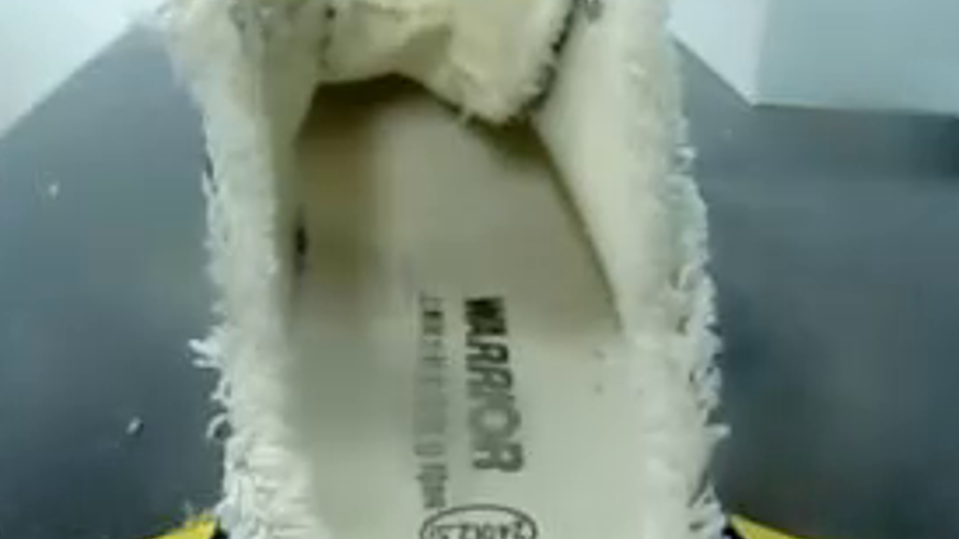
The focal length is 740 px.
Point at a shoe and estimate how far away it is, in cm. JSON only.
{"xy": [446, 495], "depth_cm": 11.4}
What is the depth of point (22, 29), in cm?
139.5
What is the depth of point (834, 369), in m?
0.17
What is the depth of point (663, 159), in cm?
11.1
